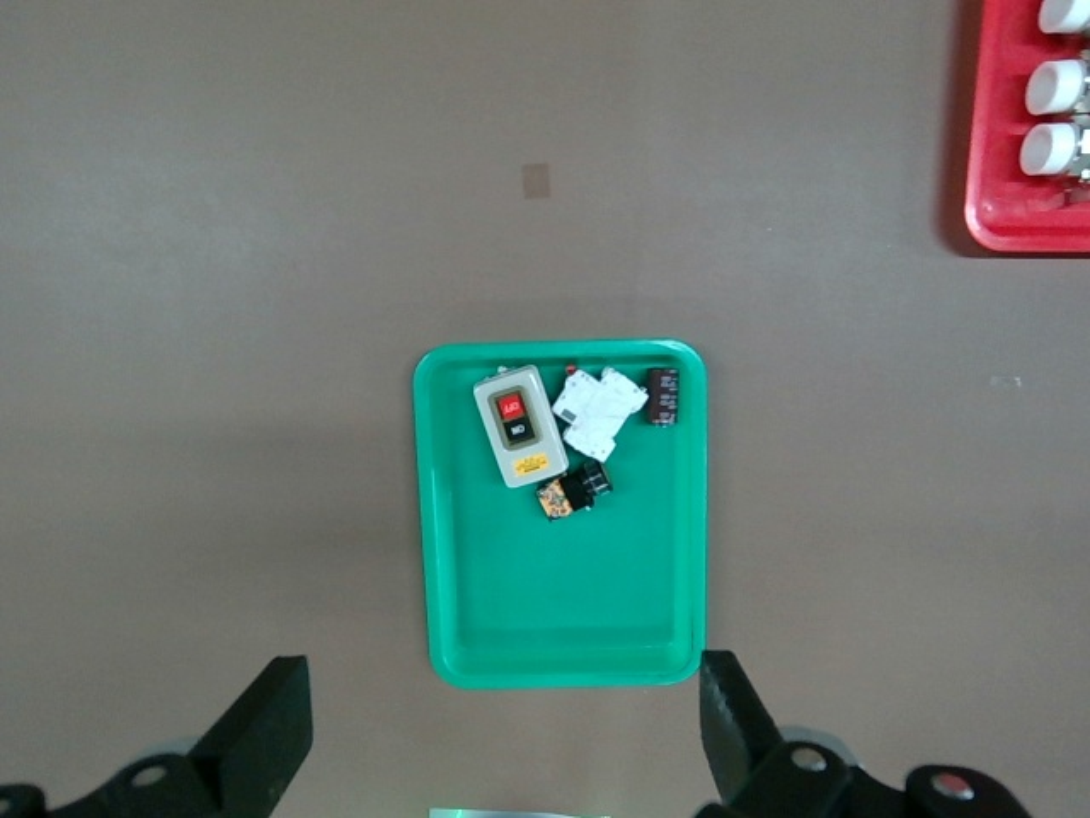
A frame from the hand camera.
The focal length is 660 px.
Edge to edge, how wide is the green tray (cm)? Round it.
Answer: 27
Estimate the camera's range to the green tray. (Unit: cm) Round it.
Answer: 65
